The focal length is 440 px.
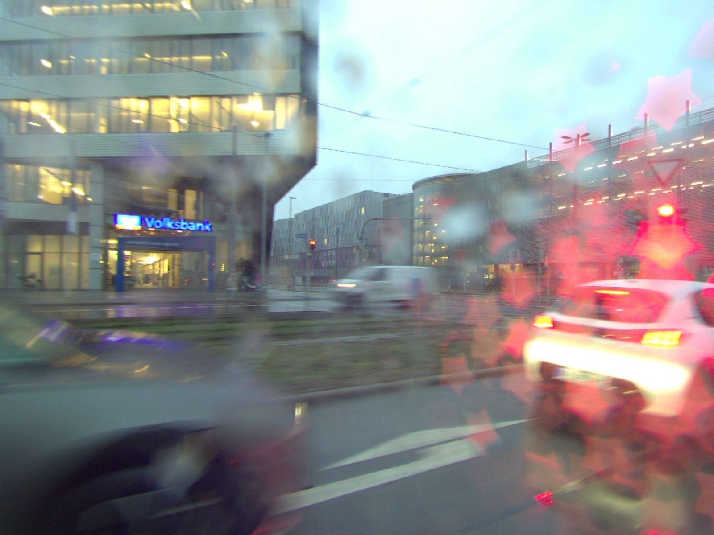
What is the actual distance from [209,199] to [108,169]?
8.81 meters

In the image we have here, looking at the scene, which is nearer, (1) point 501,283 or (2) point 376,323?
(2) point 376,323

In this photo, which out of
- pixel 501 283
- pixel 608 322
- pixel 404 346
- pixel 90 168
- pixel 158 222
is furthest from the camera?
pixel 501 283

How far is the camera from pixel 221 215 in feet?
113

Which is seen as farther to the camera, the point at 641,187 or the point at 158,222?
the point at 158,222

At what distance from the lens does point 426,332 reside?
32.2ft

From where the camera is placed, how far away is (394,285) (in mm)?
19985

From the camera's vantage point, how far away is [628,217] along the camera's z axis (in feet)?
39.1

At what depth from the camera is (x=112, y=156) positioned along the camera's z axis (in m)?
28.4

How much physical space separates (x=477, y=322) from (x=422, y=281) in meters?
8.50

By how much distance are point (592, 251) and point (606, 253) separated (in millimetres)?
2088

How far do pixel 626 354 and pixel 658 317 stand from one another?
0.46 metres

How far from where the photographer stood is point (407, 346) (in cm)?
812

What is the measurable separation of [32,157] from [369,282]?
81.8 ft

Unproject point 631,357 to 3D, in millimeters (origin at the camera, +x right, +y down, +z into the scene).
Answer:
(2637, 838, 4254)

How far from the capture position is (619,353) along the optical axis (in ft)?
14.3

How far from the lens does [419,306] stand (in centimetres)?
2050

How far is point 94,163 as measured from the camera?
28.4 metres

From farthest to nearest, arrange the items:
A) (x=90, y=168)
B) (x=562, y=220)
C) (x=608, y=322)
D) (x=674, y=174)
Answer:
(x=562, y=220)
(x=90, y=168)
(x=674, y=174)
(x=608, y=322)

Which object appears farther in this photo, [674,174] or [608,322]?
[674,174]

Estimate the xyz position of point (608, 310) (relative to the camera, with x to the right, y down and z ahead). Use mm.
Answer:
(2573, 428, 4513)

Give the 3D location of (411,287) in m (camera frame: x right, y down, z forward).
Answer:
(2.49, 0.90, 20.31)

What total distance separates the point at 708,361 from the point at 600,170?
9.23 meters
